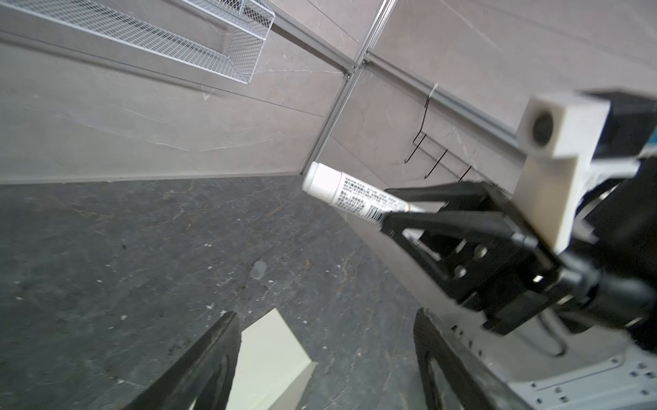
- The envelope at 266,351 or pixel 404,222, farther from camera?
= envelope at 266,351
- how far between pixel 117,310 and the envelope at 266,351
Report lengths in meters. Just the number.
= 0.23
- Looking at this photo, would you say pixel 375,318 is nearer to the camera than pixel 270,18?
= No.
- I want to know how far pixel 270,18 is from pixel 196,48. Report lengths in meters. Just the number.
= 0.15
